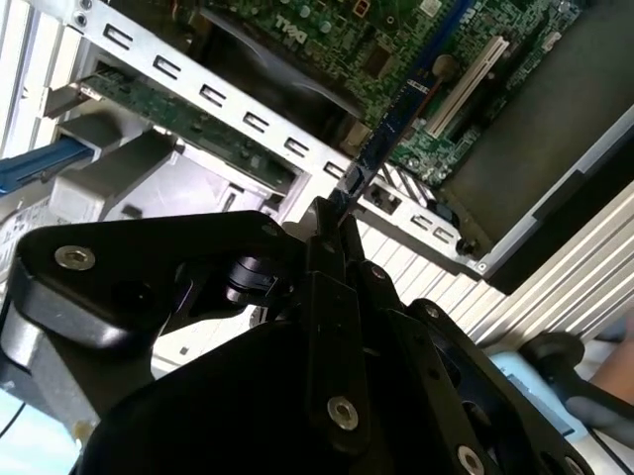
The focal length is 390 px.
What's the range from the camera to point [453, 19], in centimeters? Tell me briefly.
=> Estimated at 29.6 cm.
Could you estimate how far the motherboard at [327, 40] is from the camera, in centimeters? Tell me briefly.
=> Close to 30.5 cm.
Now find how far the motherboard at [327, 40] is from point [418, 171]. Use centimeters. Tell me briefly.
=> roughly 13.7 cm
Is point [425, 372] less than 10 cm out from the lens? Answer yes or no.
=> Yes
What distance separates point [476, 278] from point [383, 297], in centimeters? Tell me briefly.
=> That's roughly 15.5 cm.
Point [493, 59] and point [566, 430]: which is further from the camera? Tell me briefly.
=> Point [566, 430] lies farther out.
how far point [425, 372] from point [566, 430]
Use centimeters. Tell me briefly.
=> I get 56.9 cm.
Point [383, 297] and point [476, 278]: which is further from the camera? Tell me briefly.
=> Point [476, 278].
